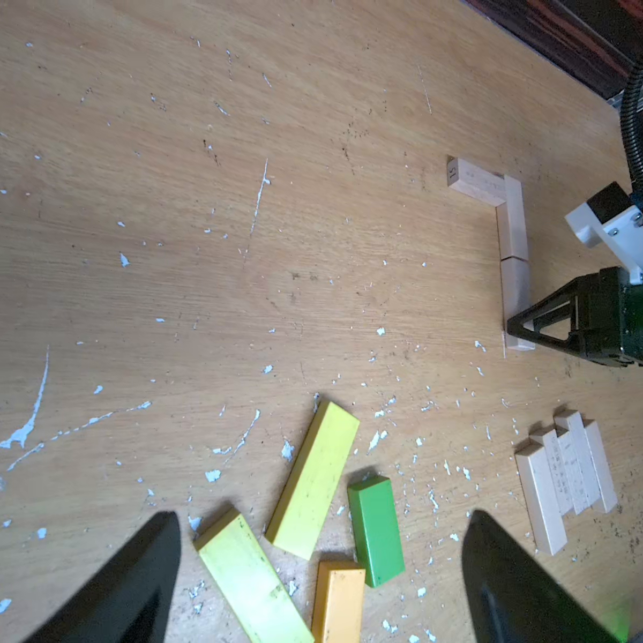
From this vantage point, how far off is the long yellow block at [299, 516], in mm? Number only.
228
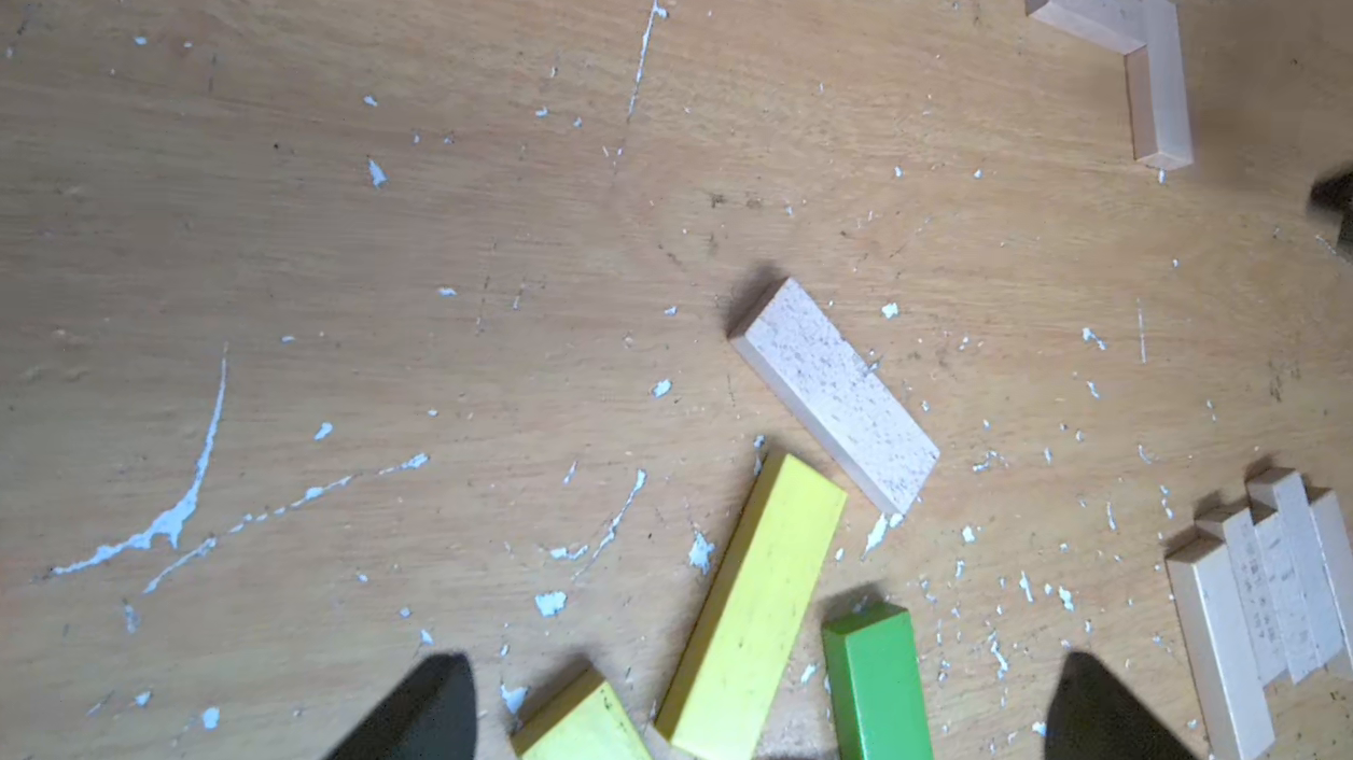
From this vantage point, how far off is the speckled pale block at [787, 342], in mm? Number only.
257
